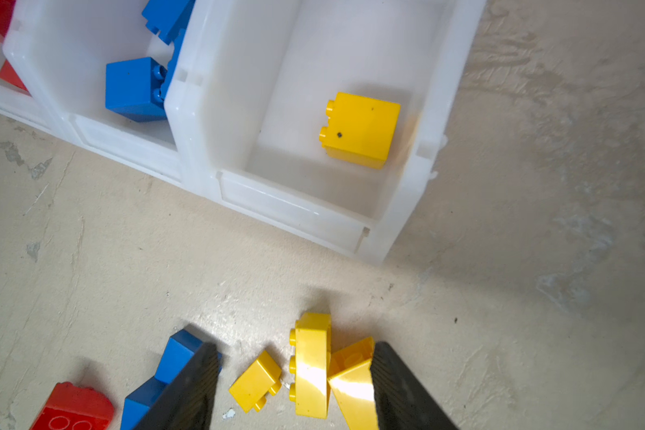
[request] Pushing the small blue lego at (135, 77) rightward: does that bring it nearer the image centre?
Options: no | yes
[reply] yes
[request] From the camera's view, would pushing the small blue lego at (135, 77) on its left side make it slide toward the yellow lego at (357, 136)?
Options: yes | no
[reply] yes
[request] Suppose the red lego at (76, 416) was the goal and the gripper had been traveling to the left as the camera sees it. Has it stopped short or overshot?
Options: overshot | stopped short
[reply] stopped short
[request] Two claims: the red lego at (76, 416) is to the left of the yellow lego at (357, 136), or the red lego at (76, 416) is to the right of the yellow lego at (357, 136), from the camera's view. Which direction appears in the true claim: right or left?
Options: right | left
[reply] left
